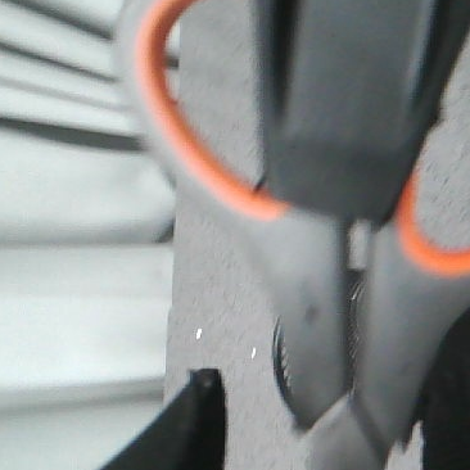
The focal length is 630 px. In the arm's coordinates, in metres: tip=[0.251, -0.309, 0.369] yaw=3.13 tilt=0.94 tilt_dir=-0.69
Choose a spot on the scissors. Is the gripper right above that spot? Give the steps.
Scissors: at (339, 303)
Where the gripper would land: (324, 417)
Offset right in the picture ≈ 0.012 m
Offset up in the picture ≈ 0.020 m
Picture right, in the arm's axes = (cos(yaw), sin(yaw)) = (cos(3.13), sin(3.13)) = (-1.000, 0.012)
Picture up, in the arm's axes = (-sin(yaw), cos(yaw)) = (-0.012, -1.000)
Move = offset right · picture right + offset up · picture up = 0.012 · (-1.000, 0.012) + 0.020 · (-0.012, -1.000) = (-0.012, -0.020) m
New position = tip + move = (0.251, -0.309) + (-0.012, -0.020) = (0.239, -0.329) m
Distance to move = √((-0.012)² + (-0.020)²) = 0.023 m
Lined up (within 0.02 m)? 0.023 ≥ 0.02, so no
